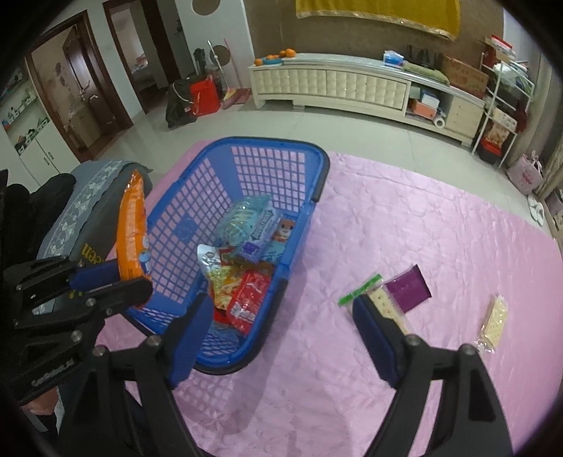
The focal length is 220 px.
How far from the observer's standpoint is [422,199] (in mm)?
330

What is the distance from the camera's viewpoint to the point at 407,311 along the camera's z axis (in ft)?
0.793

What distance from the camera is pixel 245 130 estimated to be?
4.208 feet

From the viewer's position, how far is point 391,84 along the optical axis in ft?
3.122

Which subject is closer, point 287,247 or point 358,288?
point 287,247

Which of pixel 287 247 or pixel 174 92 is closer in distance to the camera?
pixel 287 247

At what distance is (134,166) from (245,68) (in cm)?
145.1

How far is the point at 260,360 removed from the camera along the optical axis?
233 mm

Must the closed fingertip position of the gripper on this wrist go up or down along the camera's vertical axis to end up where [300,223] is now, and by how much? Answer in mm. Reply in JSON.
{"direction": "up", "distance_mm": 49}

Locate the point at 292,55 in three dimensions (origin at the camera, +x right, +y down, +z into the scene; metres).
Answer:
(0.056, -1.211, 1.049)

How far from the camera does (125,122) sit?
1757mm

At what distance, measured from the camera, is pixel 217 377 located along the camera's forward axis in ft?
0.731

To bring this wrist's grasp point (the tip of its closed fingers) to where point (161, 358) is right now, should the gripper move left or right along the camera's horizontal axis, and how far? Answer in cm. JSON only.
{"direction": "left", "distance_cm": 4.7}

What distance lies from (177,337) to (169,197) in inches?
7.99

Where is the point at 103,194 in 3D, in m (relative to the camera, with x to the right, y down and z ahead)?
(-0.578, -0.139, 0.499)

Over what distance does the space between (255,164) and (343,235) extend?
164 mm

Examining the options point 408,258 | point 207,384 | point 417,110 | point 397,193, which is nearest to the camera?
point 207,384

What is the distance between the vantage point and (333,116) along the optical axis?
1.257 meters

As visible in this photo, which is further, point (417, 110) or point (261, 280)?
point (417, 110)

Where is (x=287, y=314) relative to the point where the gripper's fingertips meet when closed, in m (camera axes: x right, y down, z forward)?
(0.004, 0.062, 0.138)

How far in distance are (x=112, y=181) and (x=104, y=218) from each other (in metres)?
0.133

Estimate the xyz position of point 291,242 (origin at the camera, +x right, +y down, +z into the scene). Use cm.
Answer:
(0.7, 0.4, 17.5)

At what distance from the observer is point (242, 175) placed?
311 millimetres

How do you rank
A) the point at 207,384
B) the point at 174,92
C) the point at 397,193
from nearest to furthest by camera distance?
the point at 207,384 → the point at 397,193 → the point at 174,92

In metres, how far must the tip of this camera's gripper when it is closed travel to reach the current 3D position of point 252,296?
0.113

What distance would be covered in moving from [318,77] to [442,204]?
4.057 ft

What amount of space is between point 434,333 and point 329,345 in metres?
0.151
